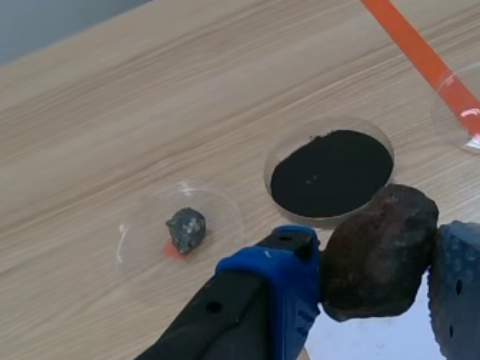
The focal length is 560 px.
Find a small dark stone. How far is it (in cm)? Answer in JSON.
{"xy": [375, 262], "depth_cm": 14.1}
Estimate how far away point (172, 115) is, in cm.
45.2
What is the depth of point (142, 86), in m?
0.480
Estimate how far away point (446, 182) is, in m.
0.363
